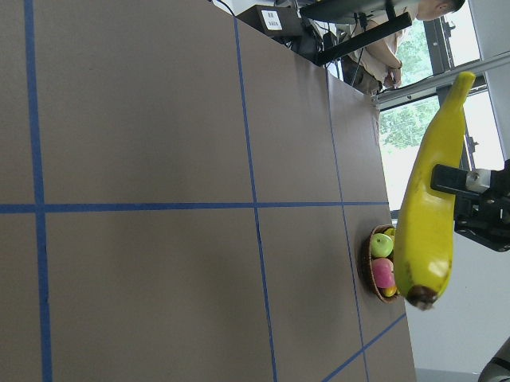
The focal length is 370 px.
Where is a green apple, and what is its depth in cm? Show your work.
Pixel: (381, 243)
Edges: (382, 233), (382, 257)
Span in the image = 257 - 233 = 24 px
Physical span ≈ 6.9 cm
Depth = focal length × physical span / span in the image = 370 × 6.9 / 24 = 106.4 cm
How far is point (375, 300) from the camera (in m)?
1.119
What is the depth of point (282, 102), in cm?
87.0
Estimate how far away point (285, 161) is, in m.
0.838
